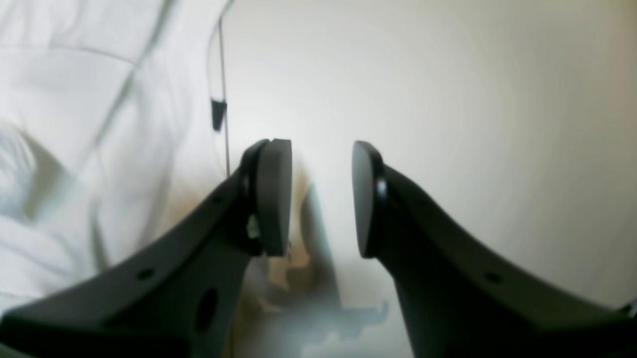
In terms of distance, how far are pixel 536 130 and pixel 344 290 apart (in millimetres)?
253

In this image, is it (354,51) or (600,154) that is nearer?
(354,51)

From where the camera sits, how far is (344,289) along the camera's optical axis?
0.691ft

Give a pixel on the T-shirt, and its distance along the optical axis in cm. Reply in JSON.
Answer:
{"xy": [75, 100], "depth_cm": 15.6}

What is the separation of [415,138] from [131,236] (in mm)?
218

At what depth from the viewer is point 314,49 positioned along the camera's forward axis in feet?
0.66

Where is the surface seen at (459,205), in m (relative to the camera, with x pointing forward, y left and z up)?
(0.245, -0.125, -0.024)

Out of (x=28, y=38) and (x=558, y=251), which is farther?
(x=558, y=251)

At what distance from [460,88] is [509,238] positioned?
0.499 ft

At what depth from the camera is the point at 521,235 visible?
269 millimetres

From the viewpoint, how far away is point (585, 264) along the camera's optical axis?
300mm

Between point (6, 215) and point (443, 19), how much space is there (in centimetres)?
34.2

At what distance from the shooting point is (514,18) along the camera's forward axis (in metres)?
0.27

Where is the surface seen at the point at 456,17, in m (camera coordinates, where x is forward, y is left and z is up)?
(0.247, -0.124, 0.147)

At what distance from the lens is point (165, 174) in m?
0.17

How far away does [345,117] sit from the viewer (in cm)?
21.0

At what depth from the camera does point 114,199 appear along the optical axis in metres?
0.16
